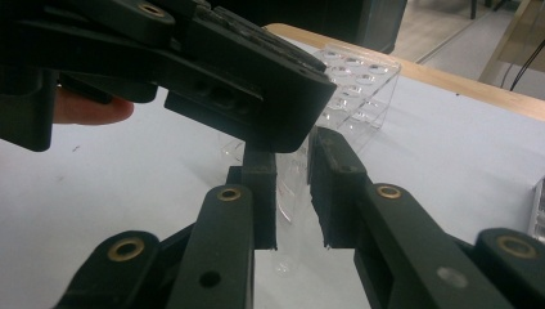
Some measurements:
[request] i need the depth for the spot at pixel (x=432, y=14)
(Unit: metres)
[reply] 2.733 meters, roughly.
[request] What's the depth of the spot at pixel (x=348, y=129) in this frame? (Unit: metres)
[reply] It's about 0.262 meters away.
[request] I want to know how far the spot at pixel (x=401, y=86) is from the camera. (Unit: metres)
[reply] Roughly 0.366 meters from the viewpoint.
[request] Which sits in front relative to the camera, the spot at pixel (x=517, y=52) or the spot at pixel (x=270, y=126)?
[reply] The spot at pixel (x=270, y=126) is in front.
